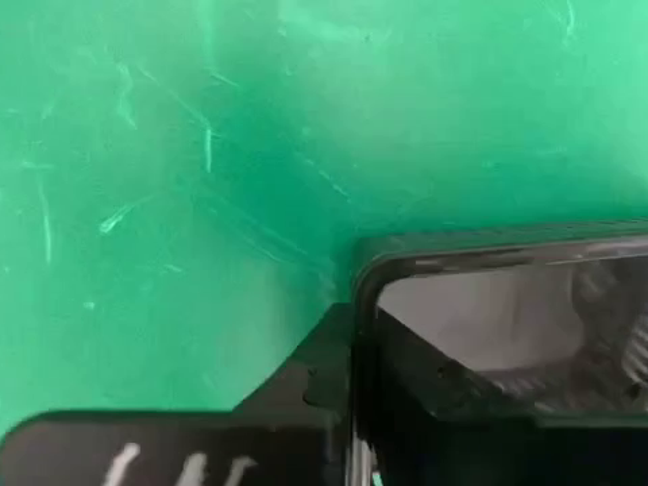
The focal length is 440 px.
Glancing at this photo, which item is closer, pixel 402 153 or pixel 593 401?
pixel 402 153

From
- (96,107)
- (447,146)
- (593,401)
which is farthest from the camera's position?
(593,401)

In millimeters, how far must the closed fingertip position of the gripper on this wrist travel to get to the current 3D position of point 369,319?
18

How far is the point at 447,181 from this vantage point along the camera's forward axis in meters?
0.127

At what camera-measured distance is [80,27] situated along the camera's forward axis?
98 mm

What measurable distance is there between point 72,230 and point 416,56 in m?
0.100

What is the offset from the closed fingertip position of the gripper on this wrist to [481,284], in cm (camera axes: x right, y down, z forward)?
(3.8, -0.7, 1.7)

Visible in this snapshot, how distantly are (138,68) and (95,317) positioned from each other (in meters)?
0.068

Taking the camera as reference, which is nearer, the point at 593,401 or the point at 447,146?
the point at 447,146

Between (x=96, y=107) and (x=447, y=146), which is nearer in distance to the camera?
(x=96, y=107)

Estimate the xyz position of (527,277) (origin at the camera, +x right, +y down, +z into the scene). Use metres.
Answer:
(0.059, 0.010, 0.129)

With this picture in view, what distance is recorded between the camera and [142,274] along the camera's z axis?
0.118m

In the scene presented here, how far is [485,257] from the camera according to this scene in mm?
95

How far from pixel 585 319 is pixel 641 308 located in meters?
0.018

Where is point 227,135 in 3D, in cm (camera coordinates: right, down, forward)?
(-2.5, -2.8, 11.2)

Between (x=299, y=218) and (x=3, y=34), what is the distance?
0.267 ft

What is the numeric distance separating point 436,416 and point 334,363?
0.020 metres

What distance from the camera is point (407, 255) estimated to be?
0.094 m

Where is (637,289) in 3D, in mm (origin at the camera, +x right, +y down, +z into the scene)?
(96, 14, 136)

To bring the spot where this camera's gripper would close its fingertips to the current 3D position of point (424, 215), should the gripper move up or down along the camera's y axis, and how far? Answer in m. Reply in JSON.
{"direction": "up", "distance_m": 0.027}

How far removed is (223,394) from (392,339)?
7.3 centimetres

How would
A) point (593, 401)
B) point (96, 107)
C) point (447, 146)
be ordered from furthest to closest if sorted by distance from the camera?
point (593, 401) > point (447, 146) > point (96, 107)

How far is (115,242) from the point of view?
0.114 meters

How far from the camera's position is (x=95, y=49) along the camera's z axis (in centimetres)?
10.0

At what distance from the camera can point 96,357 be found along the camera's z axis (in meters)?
0.122

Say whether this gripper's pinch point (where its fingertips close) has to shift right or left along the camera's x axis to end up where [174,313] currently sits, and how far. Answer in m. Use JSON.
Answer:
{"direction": "left", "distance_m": 0.049}

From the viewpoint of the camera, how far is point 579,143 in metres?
0.131
